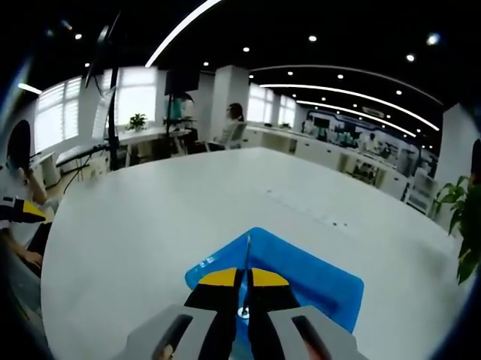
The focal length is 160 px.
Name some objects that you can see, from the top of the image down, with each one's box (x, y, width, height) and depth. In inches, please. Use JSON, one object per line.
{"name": "black monitor", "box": [165, 68, 35, 27], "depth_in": 52.9}
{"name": "green potted plant", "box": [127, 113, 20, 17], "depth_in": 92.3}
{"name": "black monitor", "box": [314, 118, 16, 10], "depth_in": 180.3}
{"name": "office chair", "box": [205, 122, 42, 30], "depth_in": 83.6}
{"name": "black monitor", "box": [344, 122, 12, 12], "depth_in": 166.0}
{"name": "white desk", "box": [119, 127, 68, 40], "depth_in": 61.1}
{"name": "white cabinet", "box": [242, 128, 21, 20], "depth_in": 129.1}
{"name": "white cabinet", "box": [295, 140, 45, 30], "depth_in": 90.6}
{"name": "blue plastic tray", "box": [185, 227, 179, 118], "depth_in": 5.7}

